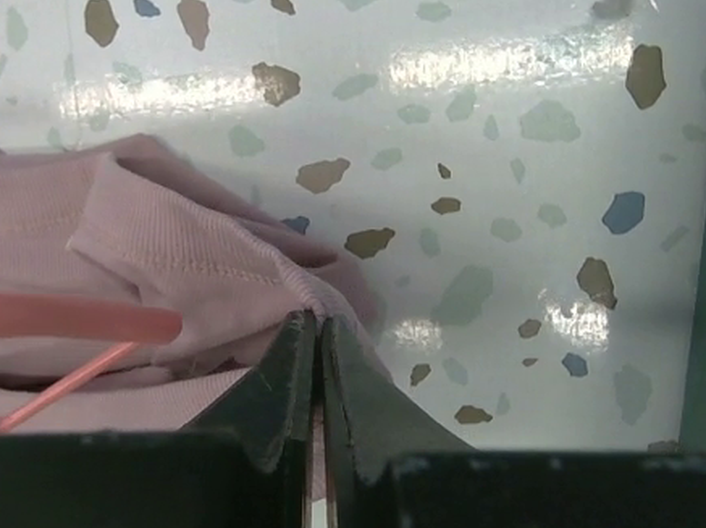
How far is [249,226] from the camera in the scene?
0.779ft

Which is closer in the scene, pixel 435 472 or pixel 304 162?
pixel 435 472

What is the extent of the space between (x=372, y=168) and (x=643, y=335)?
0.368 ft

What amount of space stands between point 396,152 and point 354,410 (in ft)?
0.517

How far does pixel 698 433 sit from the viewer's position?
0.198 meters

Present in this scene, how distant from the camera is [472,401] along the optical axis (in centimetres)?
24.2

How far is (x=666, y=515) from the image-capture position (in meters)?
0.032

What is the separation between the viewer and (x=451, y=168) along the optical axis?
22.9 centimetres

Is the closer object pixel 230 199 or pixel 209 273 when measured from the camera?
pixel 209 273

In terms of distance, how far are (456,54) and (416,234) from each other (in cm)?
6.5

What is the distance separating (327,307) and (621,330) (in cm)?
11.7

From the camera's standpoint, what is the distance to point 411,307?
0.788ft

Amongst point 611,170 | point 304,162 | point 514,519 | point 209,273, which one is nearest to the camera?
point 514,519

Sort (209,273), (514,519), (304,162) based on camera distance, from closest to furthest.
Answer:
1. (514,519)
2. (209,273)
3. (304,162)

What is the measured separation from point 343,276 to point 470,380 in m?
0.062

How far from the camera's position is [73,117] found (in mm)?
254

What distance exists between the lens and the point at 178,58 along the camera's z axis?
0.242 metres

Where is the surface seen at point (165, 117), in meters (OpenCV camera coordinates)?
(-0.074, -0.058, 0.247)

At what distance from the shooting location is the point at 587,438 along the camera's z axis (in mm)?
236

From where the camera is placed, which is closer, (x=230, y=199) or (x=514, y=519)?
(x=514, y=519)

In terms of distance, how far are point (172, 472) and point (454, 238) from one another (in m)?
0.207

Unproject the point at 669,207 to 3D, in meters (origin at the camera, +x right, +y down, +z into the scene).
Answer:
(0.107, -0.019, 0.218)

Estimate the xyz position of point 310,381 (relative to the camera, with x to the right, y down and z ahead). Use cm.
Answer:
(-0.7, 1.9, 10.2)
